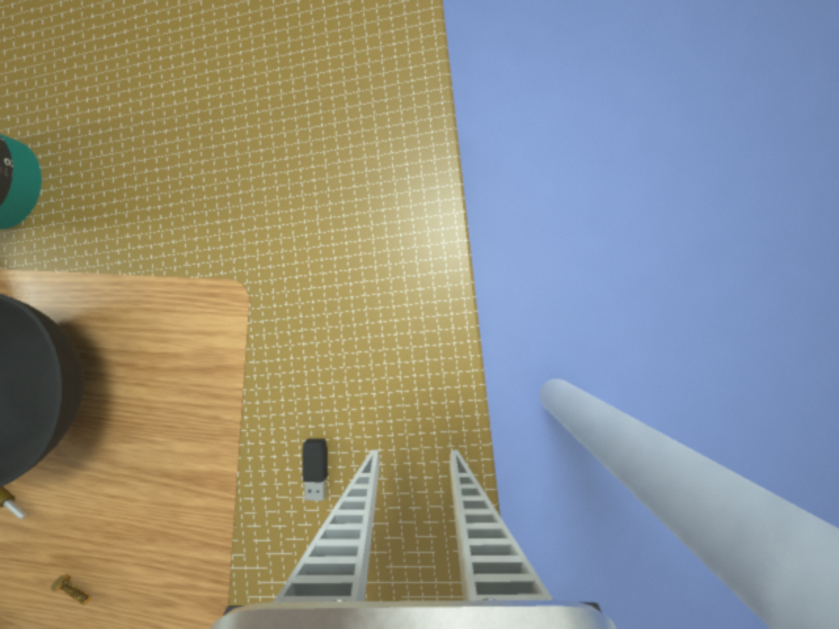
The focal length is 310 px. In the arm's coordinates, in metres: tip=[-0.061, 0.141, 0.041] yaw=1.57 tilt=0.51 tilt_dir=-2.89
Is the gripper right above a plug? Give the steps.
Plug: at (315, 468)
Going straight down, the gripper lands at: (428, 415)
Error right in the image ≈ -0.068 m
Error up in the image ≈ -0.032 m
Image right, in the arm's axes = (cos(yaw), sin(yaw)) = (cos(1.57), sin(1.57)) = (0.001, 1.000)
Image up, in the arm's axes = (-sin(yaw), cos(yaw)) = (-1.000, 0.001)
Move = error right * image right + error up * image up = -0.068 * (0.001, 1.000) + (-0.032) * (-1.000, 0.001) = (0.032, -0.068) m
New position = tip + move = (-0.061, 0.141) + (0.032, -0.068) = (-0.029, 0.073) m
Distance to move = sqrt(0.032^2 + (-0.068)^2) = 0.075 m
Lined up (within 0.02 m)? 0.075 >= 0.02, so no
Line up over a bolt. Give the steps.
Bolt: at (71, 589)
Going straight down, the gripper lands at: (428, 415)
Error right in the image ≈ -0.244 m
Error up in the image ≈ -0.125 m
Image right, in the arm's axes = (cos(yaw), sin(yaw)) = (cos(1.57), sin(1.57)) = (0.001, 1.000)
Image up, in the arm's axes = (-sin(yaw), cos(yaw)) = (-1.000, 0.001)
Move = error right * image right + error up * image up = -0.244 * (0.001, 1.000) + (-0.125) * (-1.000, 0.001) = (0.125, -0.244) m
New position = tip + move = (-0.061, 0.141) + (0.125, -0.244) = (0.064, -0.103) m
Distance to move = sqrt(0.125^2 + (-0.244)^2) = 0.274 m
Already lined up (within 0.02 m)? 0.274 >= 0.02, so no
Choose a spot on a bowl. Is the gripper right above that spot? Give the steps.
Bowl: at (34, 387)
Going straight down, the gripper lands at: (428, 415)
Error right in the image ≈ -0.281 m
Error up in the image ≈ 0.011 m
Image right, in the arm's axes = (cos(yaw), sin(yaw)) = (cos(1.57), sin(1.57)) = (0.001, 1.000)
Image up, in the arm's axes = (-sin(yaw), cos(yaw)) = (-1.000, 0.001)
Move = error right * image right + error up * image up = -0.281 * (0.001, 1.000) + 0.011 * (-1.000, 0.001) = (-0.011, -0.281) m
New position = tip + move = (-0.061, 0.141) + (-0.011, -0.281) = (-0.072, -0.140) m
Distance to move = sqrt((-0.011)^2 + (-0.281)^2) = 0.281 m
Lined up (within 0.02 m)? 0.281 >= 0.02, so no
